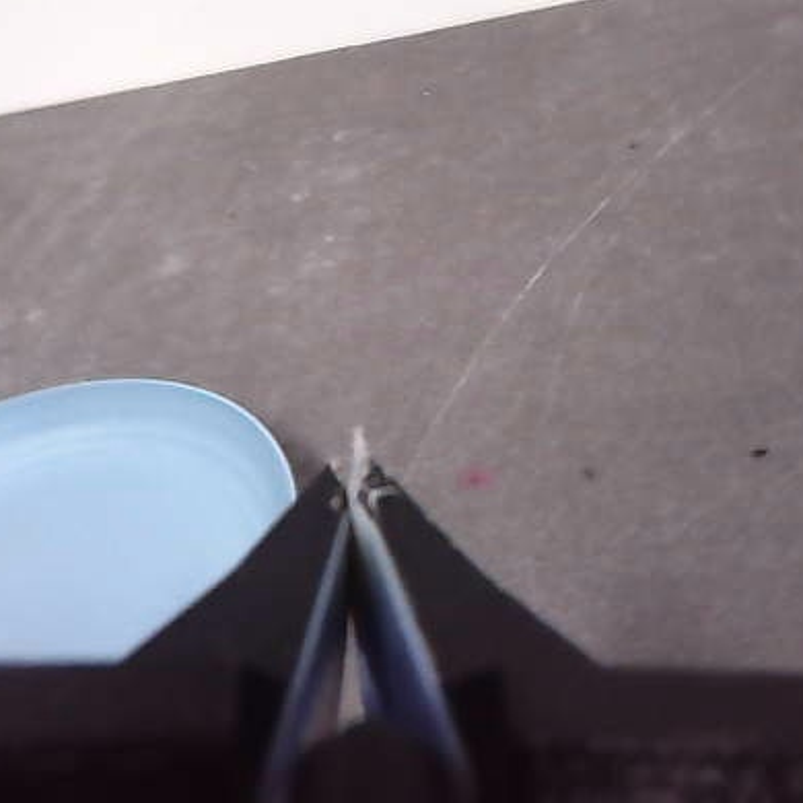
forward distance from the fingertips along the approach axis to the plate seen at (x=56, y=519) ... 0.166 metres.
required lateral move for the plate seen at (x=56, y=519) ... Left.
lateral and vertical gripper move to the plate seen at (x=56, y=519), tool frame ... Left by 0.106 metres and down by 0.119 metres.
